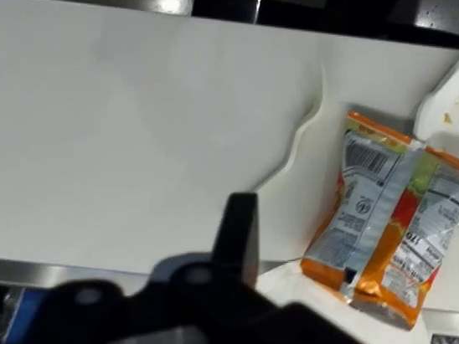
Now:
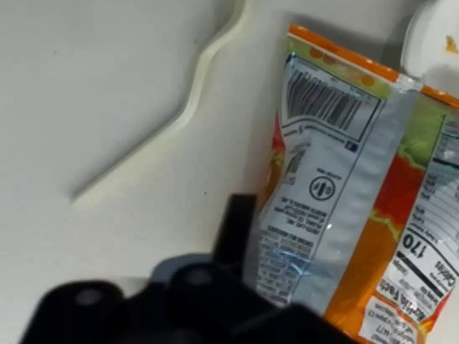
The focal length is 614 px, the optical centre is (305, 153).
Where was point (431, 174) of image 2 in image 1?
[425, 199]
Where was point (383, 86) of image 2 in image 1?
[402, 146]
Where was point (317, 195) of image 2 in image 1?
[360, 210]
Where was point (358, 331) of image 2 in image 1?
[381, 281]
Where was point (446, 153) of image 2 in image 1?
[435, 186]
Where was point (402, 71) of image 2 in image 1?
[414, 137]
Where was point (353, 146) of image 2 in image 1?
[381, 183]
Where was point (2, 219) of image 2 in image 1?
[187, 224]
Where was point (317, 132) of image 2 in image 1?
[360, 175]
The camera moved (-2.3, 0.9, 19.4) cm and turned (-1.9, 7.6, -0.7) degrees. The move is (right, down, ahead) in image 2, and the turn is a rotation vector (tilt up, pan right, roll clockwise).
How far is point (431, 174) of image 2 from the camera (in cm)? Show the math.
In image 1: (425, 199)
Lens distortion: small
With the camera's turn undone = (425, 199) rotated by (1.9, -7.6, 0.7) degrees = (342, 179)
Parallax in x = 342 - 431 = -89 px
Pixels from centre = 342 - 305 = 37 px
Depth = (focal length × move right - pixels from centre × move ahead) / parallax = (614 × (-2.3) - 37 × 19.4) / (-89) = (-1412.2 - 717.8) / (-89) = -2130 / (-89) = 23.9 cm
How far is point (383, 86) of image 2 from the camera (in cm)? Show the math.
In image 1: (402, 146)
Lens distortion: small
With the camera's turn undone = (402, 146) rotated by (1.9, -7.6, 0.7) degrees = (320, 126)
Parallax in x = 320 - 383 = -63 px
Pixels from centre = 320 - 305 = 15 px
Depth = (focal length × move right - pixels from centre × move ahead) / parallax = (614 × (-2.3) - 15 × 19.4) / (-63) = (-1412.2 - 291) / (-63) = -1703.2 / (-63) = 27.0 cm
